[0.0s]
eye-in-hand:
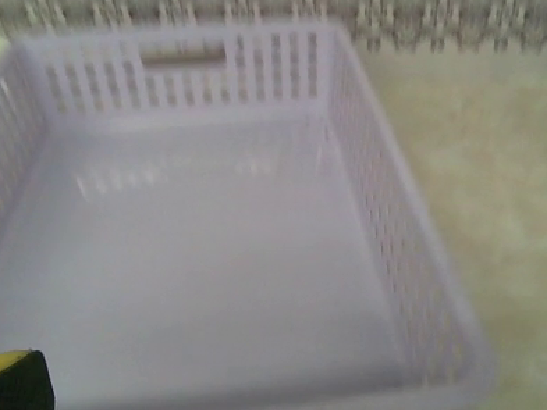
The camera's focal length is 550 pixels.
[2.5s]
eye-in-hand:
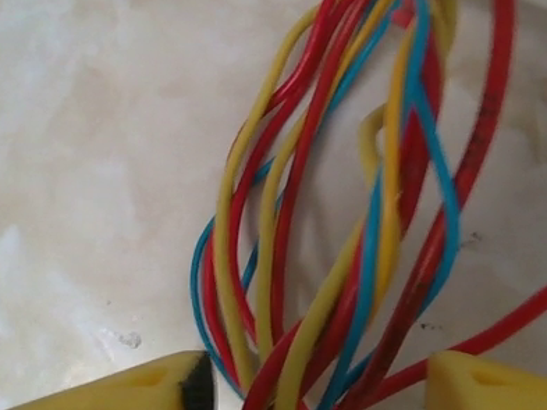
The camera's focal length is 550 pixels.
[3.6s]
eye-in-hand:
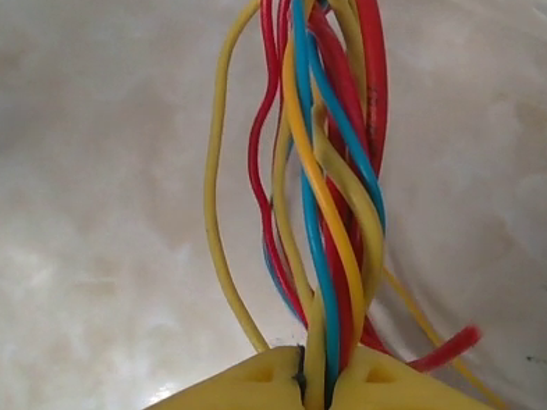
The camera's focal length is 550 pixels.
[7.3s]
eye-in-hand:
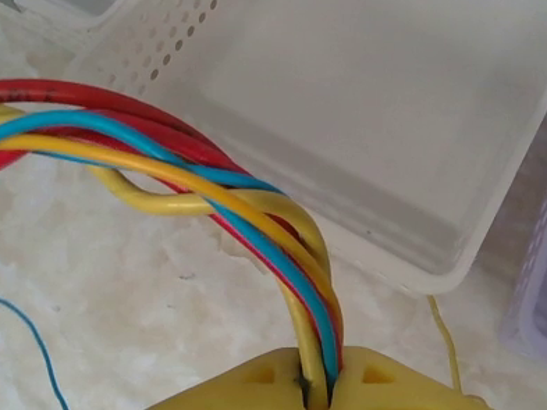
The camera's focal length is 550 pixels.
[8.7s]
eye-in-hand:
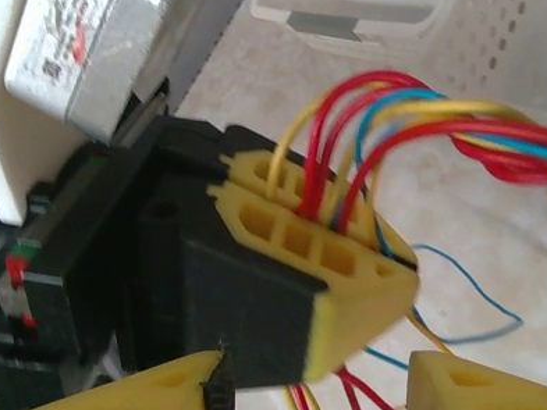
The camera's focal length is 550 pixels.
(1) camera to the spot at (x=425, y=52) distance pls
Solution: roughly 32.0 centimetres
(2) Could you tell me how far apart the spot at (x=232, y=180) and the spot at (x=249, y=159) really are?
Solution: roughly 1.1 centimetres
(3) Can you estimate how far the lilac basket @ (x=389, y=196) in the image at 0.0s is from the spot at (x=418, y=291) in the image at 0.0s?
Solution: roughly 6.1 centimetres
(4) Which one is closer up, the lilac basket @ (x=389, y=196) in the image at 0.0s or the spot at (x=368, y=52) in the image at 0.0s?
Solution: the lilac basket @ (x=389, y=196) in the image at 0.0s
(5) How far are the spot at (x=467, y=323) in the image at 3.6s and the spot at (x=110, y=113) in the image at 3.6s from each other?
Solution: roughly 14.5 centimetres
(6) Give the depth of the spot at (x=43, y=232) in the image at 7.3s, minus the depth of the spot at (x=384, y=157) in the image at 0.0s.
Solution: 7.9 centimetres
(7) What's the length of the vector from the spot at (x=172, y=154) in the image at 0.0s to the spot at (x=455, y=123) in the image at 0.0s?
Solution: roughly 23.9 centimetres
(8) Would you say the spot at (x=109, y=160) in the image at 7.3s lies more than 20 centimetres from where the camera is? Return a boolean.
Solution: false
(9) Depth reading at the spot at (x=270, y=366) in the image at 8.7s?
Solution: roughly 14.9 centimetres
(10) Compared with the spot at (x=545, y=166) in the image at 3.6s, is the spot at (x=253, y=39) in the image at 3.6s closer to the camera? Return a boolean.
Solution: false
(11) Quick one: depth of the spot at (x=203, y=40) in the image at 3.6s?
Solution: roughly 19.8 centimetres
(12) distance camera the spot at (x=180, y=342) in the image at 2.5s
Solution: roughly 14.0 centimetres
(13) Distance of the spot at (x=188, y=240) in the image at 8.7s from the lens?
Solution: roughly 13.0 centimetres
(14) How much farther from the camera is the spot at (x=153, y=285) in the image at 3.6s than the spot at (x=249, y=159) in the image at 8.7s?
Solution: 3.2 centimetres
